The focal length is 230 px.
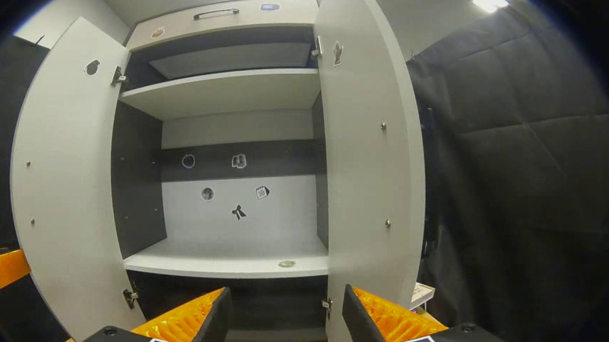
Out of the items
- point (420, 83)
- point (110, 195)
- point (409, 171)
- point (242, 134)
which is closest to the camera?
point (409, 171)

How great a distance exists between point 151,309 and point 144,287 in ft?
0.248

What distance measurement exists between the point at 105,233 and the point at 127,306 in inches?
7.91

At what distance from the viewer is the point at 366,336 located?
0.084 meters

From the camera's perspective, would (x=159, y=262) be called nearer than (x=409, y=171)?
No

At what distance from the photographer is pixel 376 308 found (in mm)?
104

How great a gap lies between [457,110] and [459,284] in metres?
0.862

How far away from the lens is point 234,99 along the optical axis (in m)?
0.555

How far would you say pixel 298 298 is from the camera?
52.6 centimetres

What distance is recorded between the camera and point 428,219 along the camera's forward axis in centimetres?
98.8

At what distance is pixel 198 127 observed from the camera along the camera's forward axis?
2.131 feet

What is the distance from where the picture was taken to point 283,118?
2.254 feet

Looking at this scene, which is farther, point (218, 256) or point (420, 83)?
point (420, 83)

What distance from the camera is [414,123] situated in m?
0.146

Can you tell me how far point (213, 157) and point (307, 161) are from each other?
287 mm

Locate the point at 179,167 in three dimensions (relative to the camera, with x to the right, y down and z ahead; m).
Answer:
(-0.388, -0.022, 0.632)

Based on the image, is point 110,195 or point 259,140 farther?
point 259,140

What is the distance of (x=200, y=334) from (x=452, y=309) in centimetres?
110.5

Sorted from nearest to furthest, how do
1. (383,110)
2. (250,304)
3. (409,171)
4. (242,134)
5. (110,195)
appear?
(409,171) → (383,110) → (110,195) → (250,304) → (242,134)

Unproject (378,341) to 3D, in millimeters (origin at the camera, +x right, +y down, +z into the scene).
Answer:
(37, 85, 70)

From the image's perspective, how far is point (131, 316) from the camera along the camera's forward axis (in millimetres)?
286

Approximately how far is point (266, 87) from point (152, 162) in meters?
0.414

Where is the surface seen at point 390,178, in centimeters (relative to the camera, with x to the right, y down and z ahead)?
(7.0, 0.6, 17.4)
